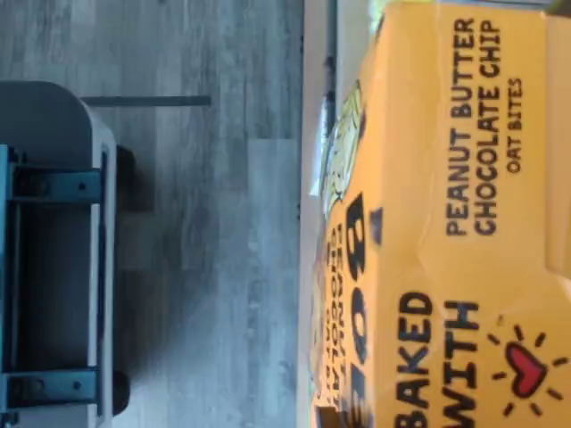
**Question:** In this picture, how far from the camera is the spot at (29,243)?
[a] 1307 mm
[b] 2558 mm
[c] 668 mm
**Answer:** c

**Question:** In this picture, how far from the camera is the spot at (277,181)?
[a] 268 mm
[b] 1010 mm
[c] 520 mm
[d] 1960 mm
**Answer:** b

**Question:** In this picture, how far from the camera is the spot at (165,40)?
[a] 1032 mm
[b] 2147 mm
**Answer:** a

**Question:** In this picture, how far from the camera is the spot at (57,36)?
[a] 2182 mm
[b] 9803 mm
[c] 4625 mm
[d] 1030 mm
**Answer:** d

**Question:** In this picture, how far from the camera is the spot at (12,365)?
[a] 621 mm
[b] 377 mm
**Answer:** a

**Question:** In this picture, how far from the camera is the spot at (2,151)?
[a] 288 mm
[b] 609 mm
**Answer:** b

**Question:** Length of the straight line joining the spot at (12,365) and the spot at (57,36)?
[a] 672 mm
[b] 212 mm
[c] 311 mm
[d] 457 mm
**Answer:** a

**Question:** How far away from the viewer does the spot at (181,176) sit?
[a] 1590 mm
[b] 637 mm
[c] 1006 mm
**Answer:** c

